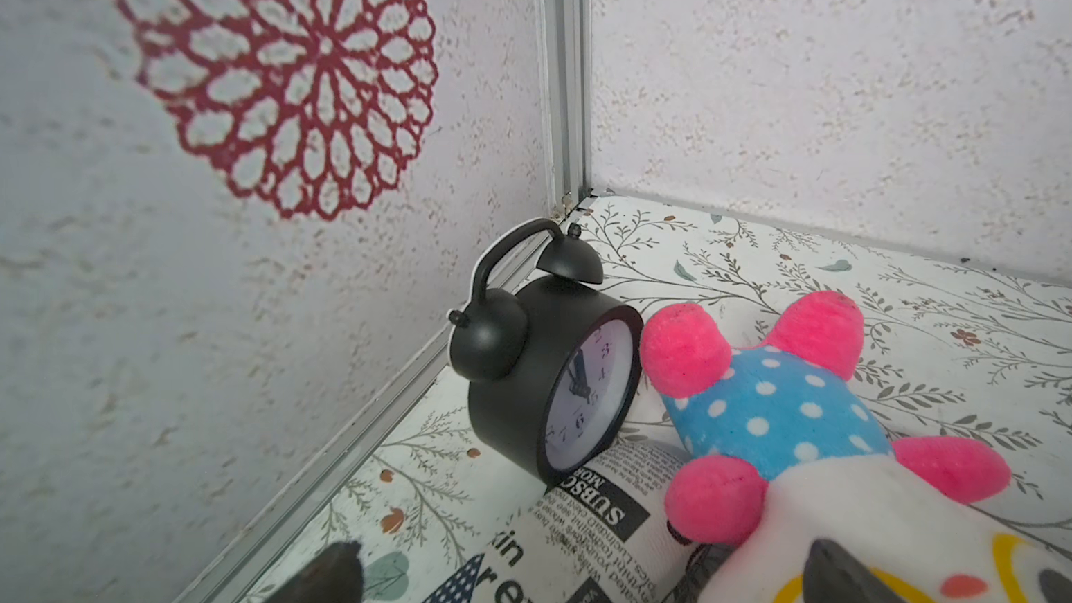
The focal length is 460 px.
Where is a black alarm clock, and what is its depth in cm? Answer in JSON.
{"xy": [545, 344], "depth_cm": 19.1}
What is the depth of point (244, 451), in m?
0.26
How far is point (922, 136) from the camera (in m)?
0.37
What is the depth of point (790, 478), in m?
0.16
